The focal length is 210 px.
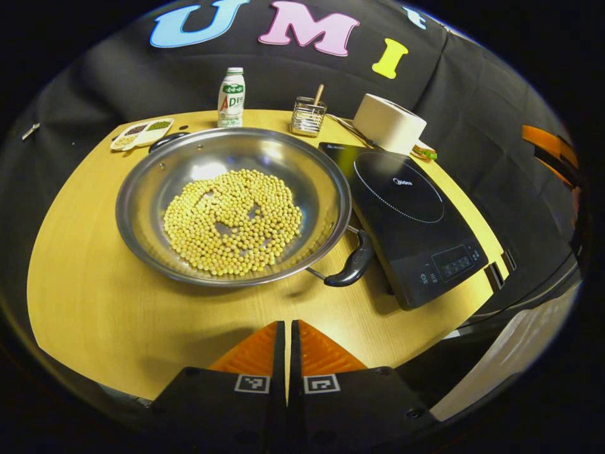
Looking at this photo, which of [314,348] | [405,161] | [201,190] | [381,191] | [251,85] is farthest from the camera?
[251,85]

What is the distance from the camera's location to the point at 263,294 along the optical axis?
0.644 feet

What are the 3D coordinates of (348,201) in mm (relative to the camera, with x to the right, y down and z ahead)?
(51, -32, 220)

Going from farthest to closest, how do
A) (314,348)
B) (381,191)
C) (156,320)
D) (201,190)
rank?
(381,191), (201,190), (156,320), (314,348)

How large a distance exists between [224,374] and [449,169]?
1414 mm

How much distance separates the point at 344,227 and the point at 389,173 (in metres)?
0.233

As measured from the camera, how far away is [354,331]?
0.188 metres

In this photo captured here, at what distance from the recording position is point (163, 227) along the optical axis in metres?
0.203

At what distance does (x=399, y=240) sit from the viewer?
0.242m

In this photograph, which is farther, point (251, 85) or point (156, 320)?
point (251, 85)

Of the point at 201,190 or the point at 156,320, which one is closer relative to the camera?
the point at 156,320

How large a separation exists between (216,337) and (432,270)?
26.9cm

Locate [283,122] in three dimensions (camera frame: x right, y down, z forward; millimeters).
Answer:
(-51, -351, 522)

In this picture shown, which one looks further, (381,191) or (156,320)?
(381,191)

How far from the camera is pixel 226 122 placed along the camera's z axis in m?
0.399

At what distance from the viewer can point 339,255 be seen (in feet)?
0.830

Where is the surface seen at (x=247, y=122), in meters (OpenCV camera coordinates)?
(-0.148, -0.337, 0.485)

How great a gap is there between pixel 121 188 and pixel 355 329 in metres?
0.321

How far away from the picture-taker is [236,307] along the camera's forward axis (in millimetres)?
180

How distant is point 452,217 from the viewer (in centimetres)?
31.8

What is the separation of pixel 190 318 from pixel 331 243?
0.533 ft

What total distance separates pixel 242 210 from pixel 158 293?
0.157 m

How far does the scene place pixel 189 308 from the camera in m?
0.164
